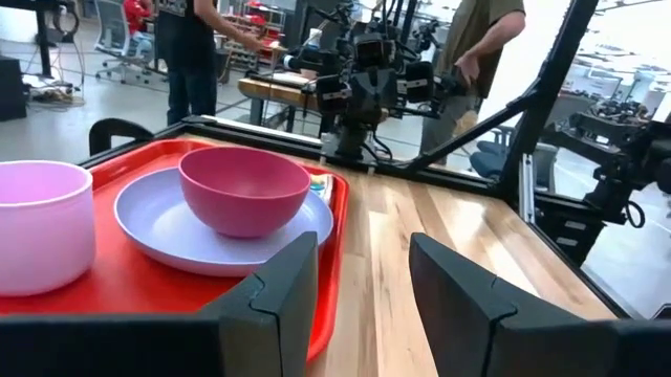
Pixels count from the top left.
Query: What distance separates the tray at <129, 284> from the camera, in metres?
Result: 0.308 m.
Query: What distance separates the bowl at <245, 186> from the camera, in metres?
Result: 0.452 m.
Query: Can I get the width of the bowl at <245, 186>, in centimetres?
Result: 12.7 cm.
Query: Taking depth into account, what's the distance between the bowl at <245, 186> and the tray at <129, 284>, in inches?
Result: 7.2 in.
